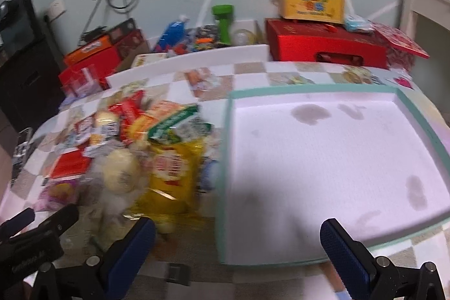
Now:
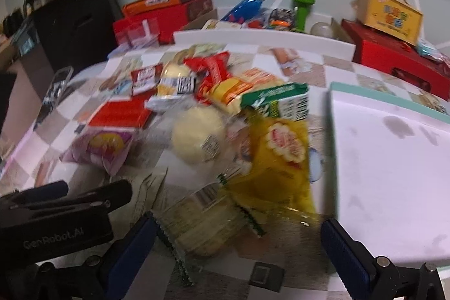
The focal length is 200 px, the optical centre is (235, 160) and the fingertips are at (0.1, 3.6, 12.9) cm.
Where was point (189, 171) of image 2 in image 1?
[120, 201]
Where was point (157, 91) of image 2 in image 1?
[91, 141]
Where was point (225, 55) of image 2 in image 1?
[138, 94]
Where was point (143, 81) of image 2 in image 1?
[84, 132]
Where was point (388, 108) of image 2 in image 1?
[298, 98]
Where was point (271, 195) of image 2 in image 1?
[169, 209]
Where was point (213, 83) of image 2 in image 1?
[129, 124]
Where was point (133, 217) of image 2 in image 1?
[84, 243]
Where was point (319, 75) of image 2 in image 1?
[228, 86]
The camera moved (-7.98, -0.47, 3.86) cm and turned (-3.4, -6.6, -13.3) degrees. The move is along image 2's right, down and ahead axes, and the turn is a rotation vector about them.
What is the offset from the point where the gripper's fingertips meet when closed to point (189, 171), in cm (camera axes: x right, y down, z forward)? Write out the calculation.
In image 1: (120, 201)
Lens distortion: too large to triangulate
Depth ~ 19.3 cm
Right of the camera = (x - centre x) * depth / focal length = (189 - 235) * 19.3 / 200 = -4.4 cm
Down from the camera = (y - centre y) * depth / focal length = (171 - 160) * 19.3 / 200 = 1.1 cm
Offset = (right, down, depth) - fingertips = (-4.4, 1.1, 19.3) - (0.1, 3.6, 12.9) = (-4.5, -2.5, 6.4) cm
Between the fingers? no
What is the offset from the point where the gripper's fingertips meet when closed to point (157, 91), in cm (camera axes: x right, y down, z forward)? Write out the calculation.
In image 1: (91, 141)
Lens distortion: too large to triangulate
Depth ~ 22.9 cm
Right of the camera ~ -10.0 cm
Down from the camera ~ -8.7 cm
Offset = (right, down, depth) - fingertips = (-10.0, -8.7, 22.9) - (0.1, 3.6, 12.9) = (-10.1, -12.3, 10.0) cm
Between the fingers? no
